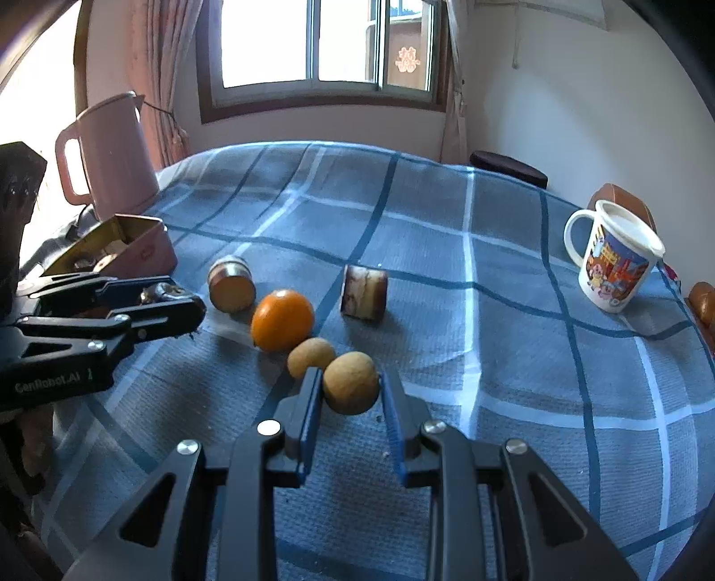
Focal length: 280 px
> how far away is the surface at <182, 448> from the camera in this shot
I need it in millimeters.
60 millimeters
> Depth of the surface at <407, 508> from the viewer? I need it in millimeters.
99 millimeters
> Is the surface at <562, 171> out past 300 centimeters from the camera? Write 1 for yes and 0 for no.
0
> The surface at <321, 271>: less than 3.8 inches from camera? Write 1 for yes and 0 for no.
0
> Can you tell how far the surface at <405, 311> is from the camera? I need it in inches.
7.6 inches
